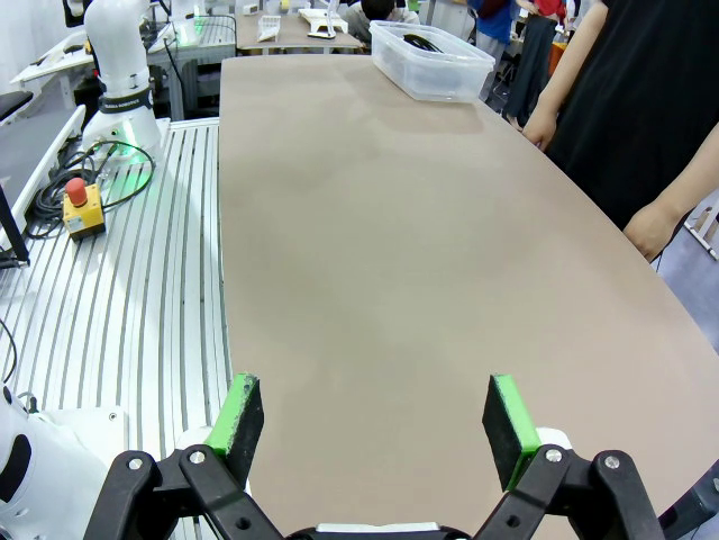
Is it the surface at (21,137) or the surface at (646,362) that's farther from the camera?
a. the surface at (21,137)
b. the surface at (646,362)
a
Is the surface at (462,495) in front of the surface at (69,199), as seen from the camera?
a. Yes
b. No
a
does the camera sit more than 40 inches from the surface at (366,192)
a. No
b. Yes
a
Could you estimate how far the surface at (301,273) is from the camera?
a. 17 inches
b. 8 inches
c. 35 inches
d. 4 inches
a
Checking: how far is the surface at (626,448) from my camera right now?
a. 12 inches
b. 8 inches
a
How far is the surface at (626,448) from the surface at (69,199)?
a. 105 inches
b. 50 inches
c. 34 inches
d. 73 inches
c
